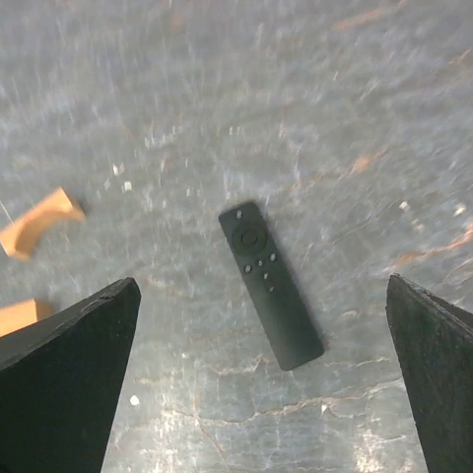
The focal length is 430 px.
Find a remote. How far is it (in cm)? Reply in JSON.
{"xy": [294, 340], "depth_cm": 34.6}
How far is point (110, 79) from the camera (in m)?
0.478
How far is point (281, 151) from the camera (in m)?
0.418
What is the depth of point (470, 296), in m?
0.349
